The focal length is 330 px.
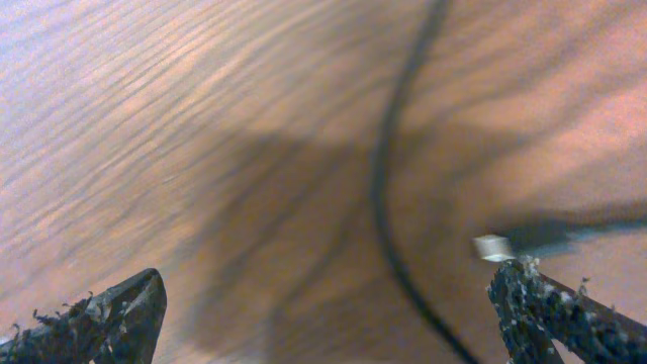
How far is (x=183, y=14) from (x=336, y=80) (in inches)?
3.71

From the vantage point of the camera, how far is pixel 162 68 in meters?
0.17

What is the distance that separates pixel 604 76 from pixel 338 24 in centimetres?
11.3

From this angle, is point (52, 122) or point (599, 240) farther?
point (52, 122)

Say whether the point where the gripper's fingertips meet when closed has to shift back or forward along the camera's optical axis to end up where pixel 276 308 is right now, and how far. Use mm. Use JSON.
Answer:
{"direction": "forward", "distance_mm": 30}

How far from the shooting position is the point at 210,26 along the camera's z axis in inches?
6.61

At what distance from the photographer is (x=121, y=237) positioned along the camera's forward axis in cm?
14.3

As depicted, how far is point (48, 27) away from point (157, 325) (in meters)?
0.19

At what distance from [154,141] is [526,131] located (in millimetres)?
162

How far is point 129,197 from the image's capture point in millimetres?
148

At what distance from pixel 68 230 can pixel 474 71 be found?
7.65 inches

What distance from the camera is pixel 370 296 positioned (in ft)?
0.40

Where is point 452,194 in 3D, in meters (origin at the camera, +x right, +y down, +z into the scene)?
(0.051, 0.005, 0.126)

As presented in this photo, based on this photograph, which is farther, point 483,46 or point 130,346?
point 483,46

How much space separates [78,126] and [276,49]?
10.7 centimetres

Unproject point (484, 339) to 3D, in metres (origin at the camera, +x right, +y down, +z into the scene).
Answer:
(0.056, 0.054, 0.111)

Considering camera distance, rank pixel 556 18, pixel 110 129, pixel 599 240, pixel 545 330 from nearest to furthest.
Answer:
pixel 545 330, pixel 599 240, pixel 556 18, pixel 110 129

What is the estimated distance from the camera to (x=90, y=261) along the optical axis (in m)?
0.14

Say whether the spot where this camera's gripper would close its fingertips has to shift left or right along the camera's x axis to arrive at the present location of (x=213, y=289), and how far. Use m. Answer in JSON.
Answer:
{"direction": "left", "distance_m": 0.042}

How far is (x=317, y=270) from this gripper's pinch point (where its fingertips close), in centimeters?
3.2

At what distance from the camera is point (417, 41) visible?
147 mm

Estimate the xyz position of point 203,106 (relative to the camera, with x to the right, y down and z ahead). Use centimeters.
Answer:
(-5.5, -3.5, 15.5)

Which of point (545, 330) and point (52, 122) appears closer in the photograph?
point (545, 330)

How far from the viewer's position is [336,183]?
135 millimetres

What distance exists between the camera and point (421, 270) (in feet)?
0.40

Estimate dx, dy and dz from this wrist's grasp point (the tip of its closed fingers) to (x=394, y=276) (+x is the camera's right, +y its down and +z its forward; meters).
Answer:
(0.028, 0.001, 0.027)

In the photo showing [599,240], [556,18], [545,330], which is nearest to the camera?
[545,330]
